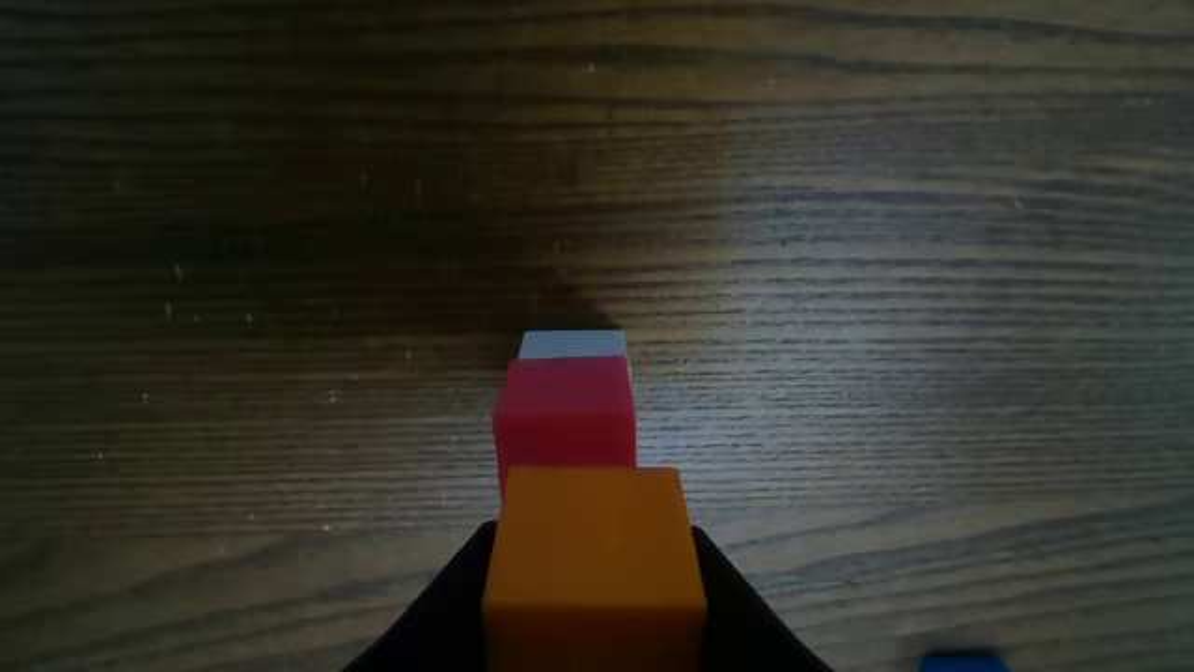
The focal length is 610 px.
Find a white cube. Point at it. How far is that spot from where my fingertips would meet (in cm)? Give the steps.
Where the fingertips would meet: pixel (586, 560), depth ~ 9.7 cm
White cube: pixel (573, 344), depth ~ 14.2 cm
Forward = object depth - fingertip depth = 14.2 - 9.7 = 4.5 cm
Right of the fingertips ~ -0.3 cm
Down from the fingertips ~ -3.4 cm
Total distance = sqrt(forward**2 + right**2 + down**2) = sqrt(4.5**2 + (-0.3)**2 + (-3.4)**2) = 5.6 cm
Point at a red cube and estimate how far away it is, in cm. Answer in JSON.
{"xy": [566, 420], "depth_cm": 11.0}
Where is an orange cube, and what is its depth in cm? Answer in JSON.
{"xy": [596, 572], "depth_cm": 7.3}
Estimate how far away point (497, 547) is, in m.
0.076
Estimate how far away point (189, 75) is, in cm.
13.8
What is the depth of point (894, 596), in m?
0.185
